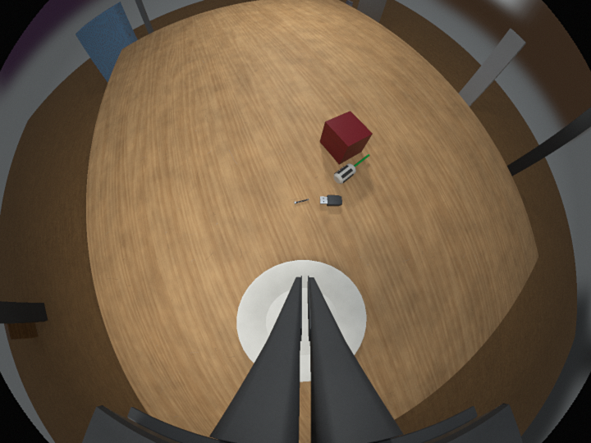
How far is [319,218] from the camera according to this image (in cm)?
33.1

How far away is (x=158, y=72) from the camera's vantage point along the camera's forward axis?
0.420 m

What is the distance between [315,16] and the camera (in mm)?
546

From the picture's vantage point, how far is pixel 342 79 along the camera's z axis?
42.5 cm

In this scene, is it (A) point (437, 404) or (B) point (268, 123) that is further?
(A) point (437, 404)

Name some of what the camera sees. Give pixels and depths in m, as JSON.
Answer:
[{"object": "USB stick", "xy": [332, 200], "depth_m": 0.329}, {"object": "block", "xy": [345, 136], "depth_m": 0.306}, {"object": "plate", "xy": [274, 294], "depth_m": 0.291}, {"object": "screwdriver", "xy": [346, 171], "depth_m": 0.331}]

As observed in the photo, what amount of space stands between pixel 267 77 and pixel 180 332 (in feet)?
1.851

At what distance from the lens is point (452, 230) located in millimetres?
342

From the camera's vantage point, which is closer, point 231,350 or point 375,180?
point 231,350

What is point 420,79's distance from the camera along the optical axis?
1.537 ft

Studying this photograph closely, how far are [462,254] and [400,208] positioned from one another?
0.184m

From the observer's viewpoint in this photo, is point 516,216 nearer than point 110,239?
No

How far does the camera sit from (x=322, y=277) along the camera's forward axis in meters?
0.296

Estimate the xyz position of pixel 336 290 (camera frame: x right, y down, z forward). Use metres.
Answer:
(0.061, 0.103, 0.294)

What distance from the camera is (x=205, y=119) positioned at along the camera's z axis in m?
0.371

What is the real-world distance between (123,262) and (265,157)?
338 mm

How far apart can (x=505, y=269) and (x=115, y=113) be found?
3.804 ft

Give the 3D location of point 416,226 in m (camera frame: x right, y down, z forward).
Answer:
(0.225, 0.008, 0.339)
